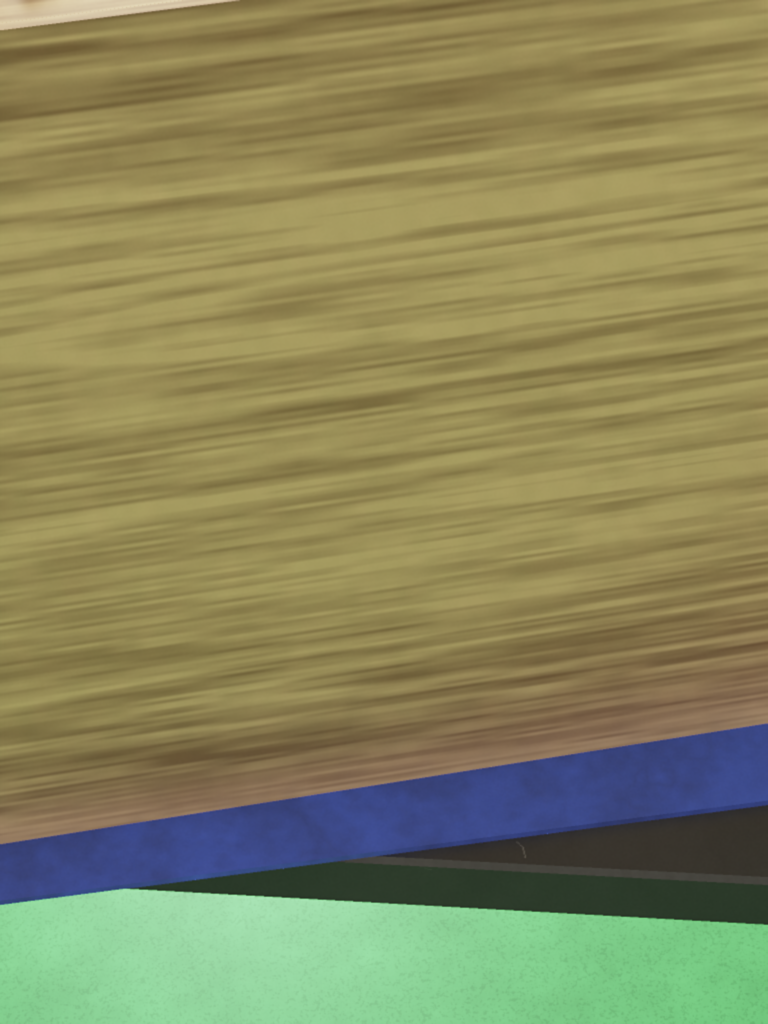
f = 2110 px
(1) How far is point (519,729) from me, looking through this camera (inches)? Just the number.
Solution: 31.2
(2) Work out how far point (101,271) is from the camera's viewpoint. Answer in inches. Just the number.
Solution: 24.7
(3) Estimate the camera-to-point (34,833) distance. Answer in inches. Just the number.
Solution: 31.0
